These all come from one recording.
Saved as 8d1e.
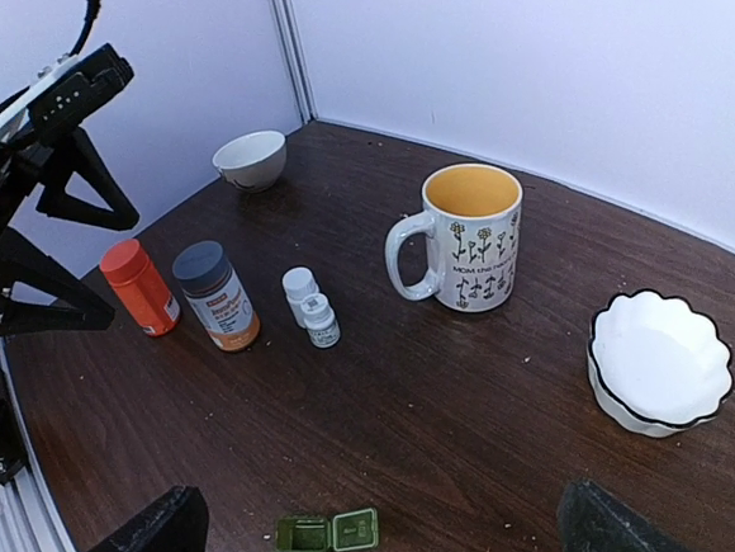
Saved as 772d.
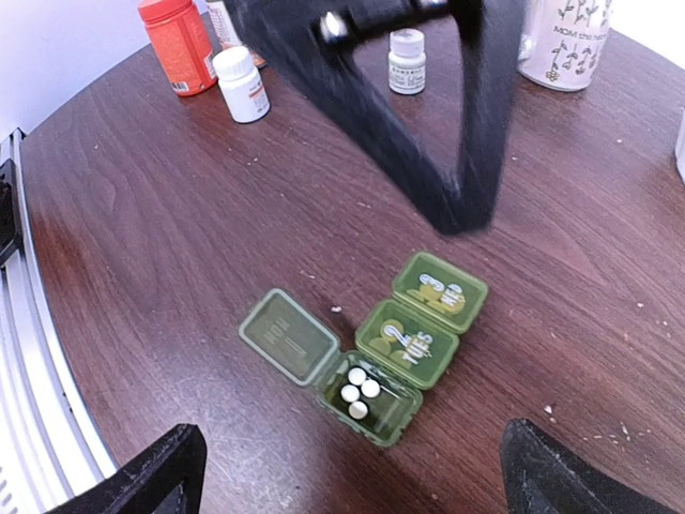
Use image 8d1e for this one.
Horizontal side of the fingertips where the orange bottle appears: left
